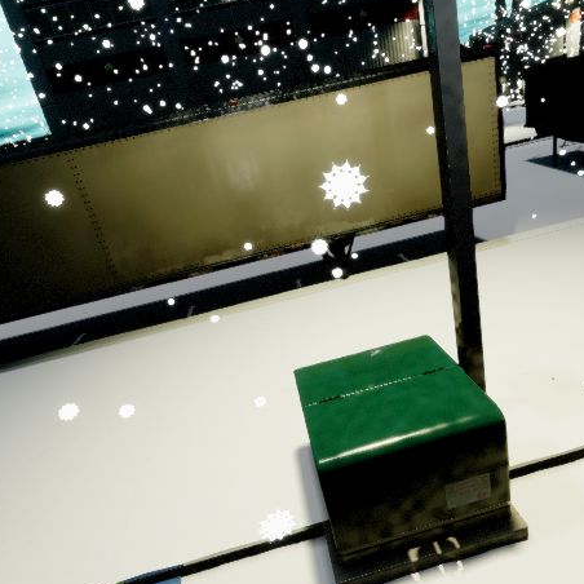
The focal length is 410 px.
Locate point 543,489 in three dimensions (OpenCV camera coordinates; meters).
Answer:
(2.13, 1.66, 3.54)

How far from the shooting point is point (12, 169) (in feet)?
22.5

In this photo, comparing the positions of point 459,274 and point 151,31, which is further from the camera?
point 151,31

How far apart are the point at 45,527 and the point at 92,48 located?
2759 centimetres

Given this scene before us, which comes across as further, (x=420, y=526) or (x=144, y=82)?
(x=144, y=82)

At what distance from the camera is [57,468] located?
16.5 feet

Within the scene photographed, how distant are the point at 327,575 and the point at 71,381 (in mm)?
5435

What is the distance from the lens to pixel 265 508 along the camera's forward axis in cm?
383

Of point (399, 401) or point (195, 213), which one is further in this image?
point (195, 213)

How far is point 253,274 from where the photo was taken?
11.0 meters

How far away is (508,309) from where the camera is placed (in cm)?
602

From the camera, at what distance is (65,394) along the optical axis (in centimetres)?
667

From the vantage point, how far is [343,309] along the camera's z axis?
7264 millimetres

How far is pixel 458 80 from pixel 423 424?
2.58 m

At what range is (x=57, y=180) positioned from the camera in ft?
22.9

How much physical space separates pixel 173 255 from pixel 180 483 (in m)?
4.37

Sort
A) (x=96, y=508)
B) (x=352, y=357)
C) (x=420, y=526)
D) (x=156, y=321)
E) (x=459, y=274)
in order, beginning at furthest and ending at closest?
1. (x=156, y=321)
2. (x=96, y=508)
3. (x=352, y=357)
4. (x=459, y=274)
5. (x=420, y=526)

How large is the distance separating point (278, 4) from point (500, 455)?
1119 inches

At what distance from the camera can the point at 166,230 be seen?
295 inches

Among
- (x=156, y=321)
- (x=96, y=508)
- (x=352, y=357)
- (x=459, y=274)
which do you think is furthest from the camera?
(x=156, y=321)

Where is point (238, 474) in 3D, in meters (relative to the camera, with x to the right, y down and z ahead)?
(-0.53, 1.82, 4.26)

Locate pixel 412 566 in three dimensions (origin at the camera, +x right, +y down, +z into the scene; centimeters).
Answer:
(90, 202, 315)

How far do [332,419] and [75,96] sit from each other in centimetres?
2850
